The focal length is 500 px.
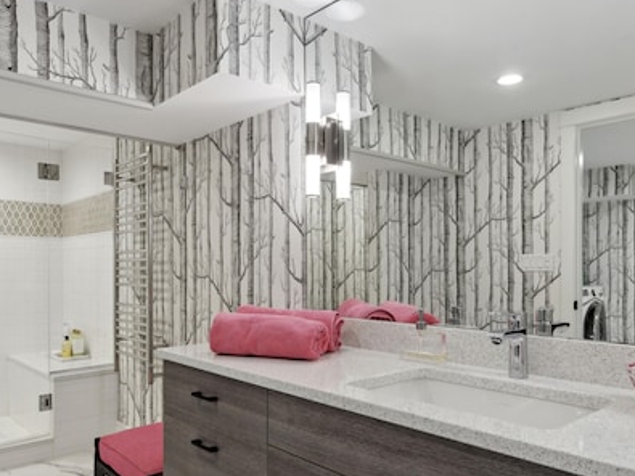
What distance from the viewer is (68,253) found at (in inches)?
157

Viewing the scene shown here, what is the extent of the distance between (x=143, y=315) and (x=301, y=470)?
2289 mm

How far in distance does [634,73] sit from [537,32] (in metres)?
0.32

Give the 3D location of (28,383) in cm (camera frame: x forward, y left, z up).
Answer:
(346, 204, -103)

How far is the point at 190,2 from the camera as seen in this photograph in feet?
6.70

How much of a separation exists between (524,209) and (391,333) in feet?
2.12

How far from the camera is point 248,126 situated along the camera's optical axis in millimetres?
2456

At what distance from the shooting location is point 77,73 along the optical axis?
2.10 meters

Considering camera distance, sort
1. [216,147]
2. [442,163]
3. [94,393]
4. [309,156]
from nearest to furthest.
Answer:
[442,163], [309,156], [216,147], [94,393]

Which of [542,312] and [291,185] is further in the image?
[291,185]

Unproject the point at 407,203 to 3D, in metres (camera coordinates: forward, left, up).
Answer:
(1.81, -0.32, 0.12)

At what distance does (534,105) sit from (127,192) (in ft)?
9.29

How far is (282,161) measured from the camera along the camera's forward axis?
2245mm

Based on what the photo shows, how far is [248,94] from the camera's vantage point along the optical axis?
2.11m

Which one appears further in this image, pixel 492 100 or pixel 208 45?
pixel 208 45

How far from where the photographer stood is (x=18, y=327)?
146 inches

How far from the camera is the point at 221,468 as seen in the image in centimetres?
150

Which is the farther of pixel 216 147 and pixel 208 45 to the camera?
pixel 216 147

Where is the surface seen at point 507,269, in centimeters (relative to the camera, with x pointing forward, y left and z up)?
(152, -57, -10)

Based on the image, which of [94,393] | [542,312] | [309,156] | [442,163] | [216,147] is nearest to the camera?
[542,312]

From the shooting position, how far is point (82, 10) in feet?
6.93

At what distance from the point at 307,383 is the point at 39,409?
9.30ft

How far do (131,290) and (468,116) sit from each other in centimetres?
262
